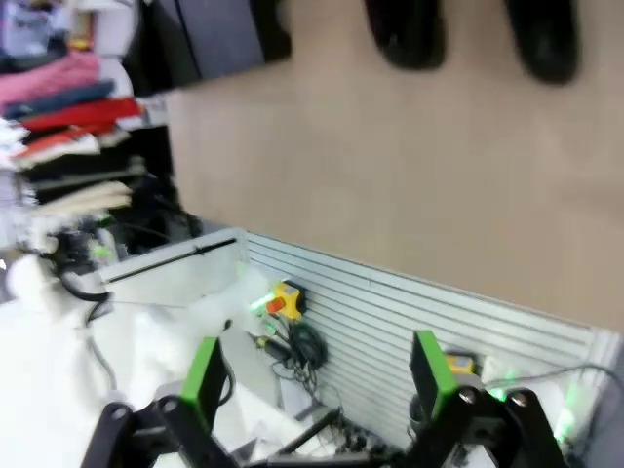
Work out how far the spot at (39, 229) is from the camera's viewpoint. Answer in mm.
587 millimeters
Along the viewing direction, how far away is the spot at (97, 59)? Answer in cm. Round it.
159 centimeters
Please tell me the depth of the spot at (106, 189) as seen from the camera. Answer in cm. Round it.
173 centimeters
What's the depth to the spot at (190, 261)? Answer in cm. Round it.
125 centimeters
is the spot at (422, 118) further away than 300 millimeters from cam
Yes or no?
yes
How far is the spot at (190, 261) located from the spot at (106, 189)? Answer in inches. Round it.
36 inches
